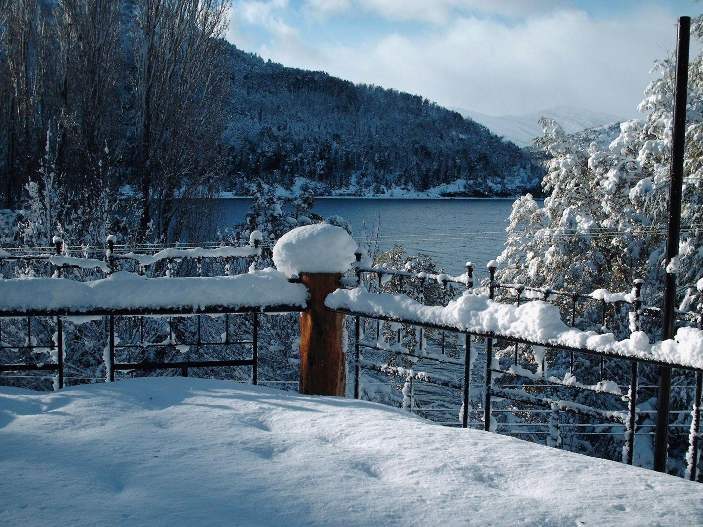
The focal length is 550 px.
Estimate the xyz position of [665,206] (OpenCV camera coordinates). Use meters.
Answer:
(6.98, -1.26, 12.25)

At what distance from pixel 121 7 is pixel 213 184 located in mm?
6391

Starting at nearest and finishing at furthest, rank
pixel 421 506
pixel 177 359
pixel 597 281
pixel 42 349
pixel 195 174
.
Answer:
pixel 421 506, pixel 42 349, pixel 177 359, pixel 597 281, pixel 195 174

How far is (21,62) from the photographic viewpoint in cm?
1843

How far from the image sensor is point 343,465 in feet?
6.86

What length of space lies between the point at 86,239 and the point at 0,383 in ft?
13.5

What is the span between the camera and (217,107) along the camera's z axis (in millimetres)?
18397

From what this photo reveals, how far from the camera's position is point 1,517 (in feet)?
5.23

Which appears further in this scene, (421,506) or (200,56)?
(200,56)

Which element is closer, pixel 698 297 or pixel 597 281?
pixel 698 297

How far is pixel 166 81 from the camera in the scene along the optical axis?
16546mm

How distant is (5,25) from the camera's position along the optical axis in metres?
18.0

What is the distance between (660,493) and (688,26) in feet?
8.95

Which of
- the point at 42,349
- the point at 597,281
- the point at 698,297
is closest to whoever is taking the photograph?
the point at 42,349

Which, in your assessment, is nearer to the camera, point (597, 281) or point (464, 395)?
point (464, 395)

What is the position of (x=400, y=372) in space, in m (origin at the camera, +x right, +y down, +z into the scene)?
(0.34, 0.76, 3.87)

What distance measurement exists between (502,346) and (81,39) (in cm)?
1536

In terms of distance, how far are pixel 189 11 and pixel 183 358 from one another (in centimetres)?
1100

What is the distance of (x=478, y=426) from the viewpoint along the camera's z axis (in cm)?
1088

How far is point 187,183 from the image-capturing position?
17438mm

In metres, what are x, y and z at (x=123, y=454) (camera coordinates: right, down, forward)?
(-0.86, 0.73, 2.12)

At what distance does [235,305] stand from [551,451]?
77.3 inches

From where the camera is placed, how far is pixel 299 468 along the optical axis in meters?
2.05
